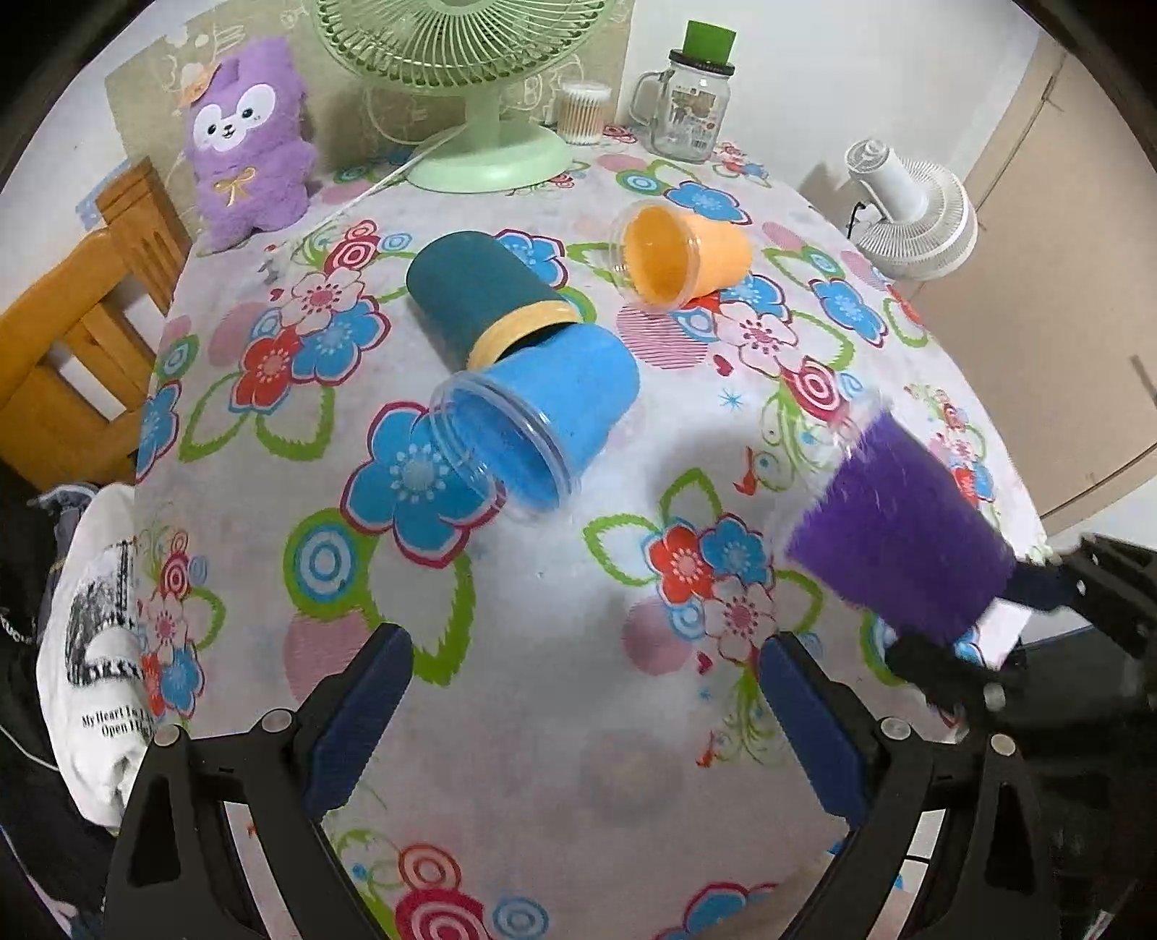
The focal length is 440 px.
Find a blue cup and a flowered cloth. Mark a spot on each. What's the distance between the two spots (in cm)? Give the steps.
Blue cup: at (524, 426), depth ≈ 15.4 cm
Flowered cloth: at (584, 765), depth ≈ 17.4 cm
Difference across the image ≈ 14.6 cm
Depth difference = 17.4 − 15.4 = 2.0 cm
Straight-line distance = √(difference across the image² + depth difference²) = √(14.6² + 2.0²) = 14.7 cm
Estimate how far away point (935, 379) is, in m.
0.302
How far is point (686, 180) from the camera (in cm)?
37.3
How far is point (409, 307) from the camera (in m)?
0.262
